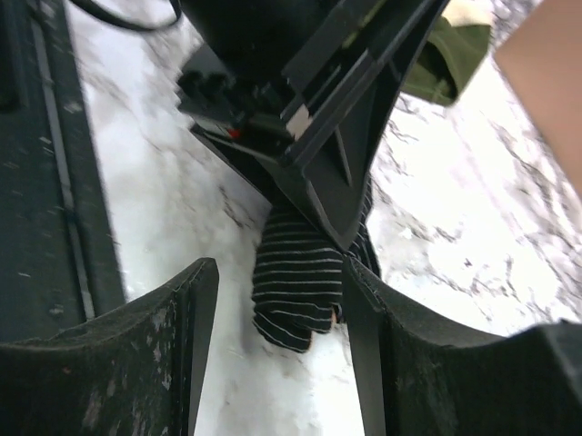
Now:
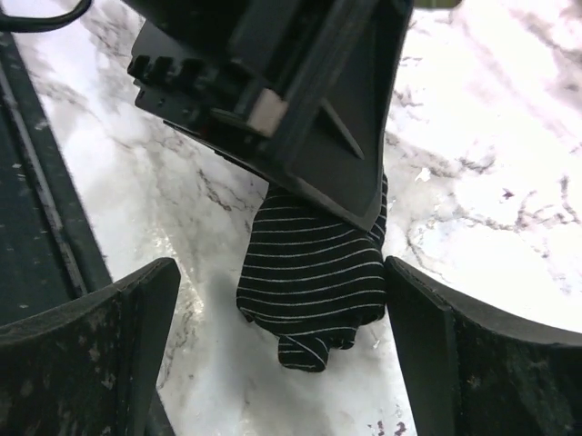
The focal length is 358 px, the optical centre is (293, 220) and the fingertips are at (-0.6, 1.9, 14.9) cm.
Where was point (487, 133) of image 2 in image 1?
[459, 211]
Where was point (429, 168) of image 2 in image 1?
[411, 228]
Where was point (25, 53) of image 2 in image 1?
[77, 40]
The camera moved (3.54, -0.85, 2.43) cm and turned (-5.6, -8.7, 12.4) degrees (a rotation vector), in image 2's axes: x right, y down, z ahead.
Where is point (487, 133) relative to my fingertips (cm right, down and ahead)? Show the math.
Match in image 1: (459, 211)
Lens distortion: small
Corrected for the turn = (459, 211) rotated by (5.6, 8.7, -12.4) degrees = (522, 128)
Disparity in x = 522 - 487 = 35 px
Pixels from centre = 522 - 293 = 229 px
Depth = (focal length × move right - pixels from centre × move ahead) / disparity = (358 × 3.54 - 229 × 2.43) / 35 = (1267.32 - 556.47) / 35 = 710.85 / 35 = 20.3 cm
Right of the camera ≈ 11.1 cm
Down from the camera ≈ -5.1 cm
Offset = (right, down, depth) - fingertips = (11.1, -5.1, 20.3) - (-0.6, 1.9, 14.9) = (11.7, -7.0, 5.4) cm
Between the fingers? no
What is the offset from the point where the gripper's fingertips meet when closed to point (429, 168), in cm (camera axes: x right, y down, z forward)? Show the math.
Match in image 1: (411, 228)
Lens distortion: small
Corrected for the turn = (411, 228) rotated by (5.6, 8.7, -12.4) degrees = (470, 159)
Disparity in x = 470 - 429 = 41 px
Pixels from centre = 470 - 293 = 177 px
Depth = (focal length × move right - pixels from centre × move ahead) / disparity = (358 × 3.54 - 177 × 2.43) / 41 = (1267.32 - 430.11) / 41 = 837.21 / 41 = 20.4 cm
Right of the camera = (x - centre x) × depth / focal length = (429 - 293) × 20.4 / 358 = 7.7 cm
Down from the camera = (y - centre y) × depth / focal length = (168 - 220) × 20.4 / 358 = -3.0 cm
Offset = (right, down, depth) - fingertips = (7.7, -3.0, 20.4) - (-0.6, 1.9, 14.9) = (8.3, -4.9, 5.5) cm
Between the fingers? no
